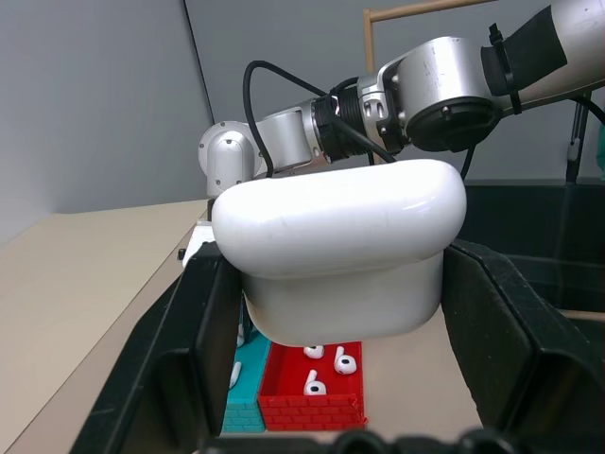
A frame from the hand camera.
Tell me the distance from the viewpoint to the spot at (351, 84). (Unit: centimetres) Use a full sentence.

The spot at (351, 84) has a depth from the camera of 31.6 cm.

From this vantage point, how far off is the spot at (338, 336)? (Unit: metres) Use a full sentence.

The spot at (338, 336) is at a depth of 0.095 m.

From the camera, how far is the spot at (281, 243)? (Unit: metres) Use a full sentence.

The spot at (281, 243) appears at a camera distance of 0.073 m.

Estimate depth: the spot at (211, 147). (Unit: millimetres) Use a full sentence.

Measured from the camera, the spot at (211, 147) is 332 mm away.

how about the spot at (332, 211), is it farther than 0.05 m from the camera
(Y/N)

Y

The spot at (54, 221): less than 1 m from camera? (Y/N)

Y

